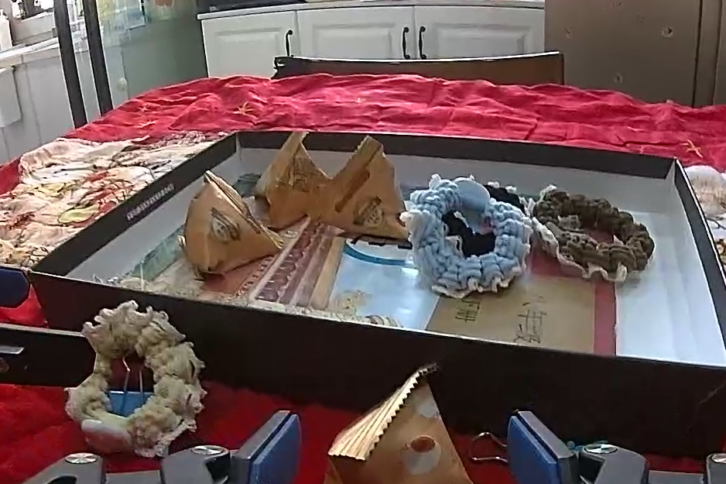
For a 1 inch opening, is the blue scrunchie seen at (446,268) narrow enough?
no
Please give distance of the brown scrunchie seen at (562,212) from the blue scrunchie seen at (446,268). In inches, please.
3.6 inches
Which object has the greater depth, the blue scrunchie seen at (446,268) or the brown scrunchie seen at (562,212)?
the brown scrunchie
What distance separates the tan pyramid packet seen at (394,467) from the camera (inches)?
6.2 inches
